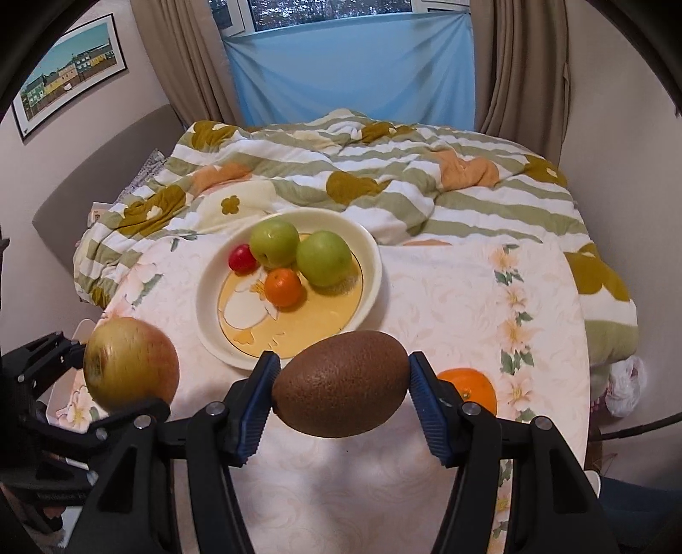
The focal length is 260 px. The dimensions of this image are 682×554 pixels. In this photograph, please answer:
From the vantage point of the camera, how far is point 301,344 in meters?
0.233

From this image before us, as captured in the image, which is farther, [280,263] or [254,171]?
[254,171]

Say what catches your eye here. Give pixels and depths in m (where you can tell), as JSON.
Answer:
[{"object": "plate", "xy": [375, 264], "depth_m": 0.239}, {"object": "striped blanket", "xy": [384, 179]}, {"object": "brown kiwi", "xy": [341, 383], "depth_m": 0.089}, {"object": "red tomato", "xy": [242, 259], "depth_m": 0.284}]

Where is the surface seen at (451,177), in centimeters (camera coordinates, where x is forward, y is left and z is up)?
(64.6, -31.0, 32.3)

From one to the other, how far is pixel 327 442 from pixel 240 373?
0.105 meters

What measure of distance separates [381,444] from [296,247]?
20.6cm

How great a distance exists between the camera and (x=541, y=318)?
0.686 ft

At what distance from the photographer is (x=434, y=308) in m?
0.241

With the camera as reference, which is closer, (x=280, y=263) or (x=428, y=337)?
(x=428, y=337)

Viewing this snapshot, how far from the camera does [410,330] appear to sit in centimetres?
23.2

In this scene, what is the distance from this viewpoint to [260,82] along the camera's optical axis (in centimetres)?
110.3

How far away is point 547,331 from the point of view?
0.652 feet

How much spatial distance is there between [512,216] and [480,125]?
79.0 centimetres

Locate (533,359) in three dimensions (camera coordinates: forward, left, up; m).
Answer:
(0.190, -0.177, -0.063)

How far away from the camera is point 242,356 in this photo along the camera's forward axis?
0.730 feet

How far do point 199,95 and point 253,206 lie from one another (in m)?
1.061

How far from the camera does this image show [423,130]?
0.866 m

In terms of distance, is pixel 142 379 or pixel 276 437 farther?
pixel 276 437
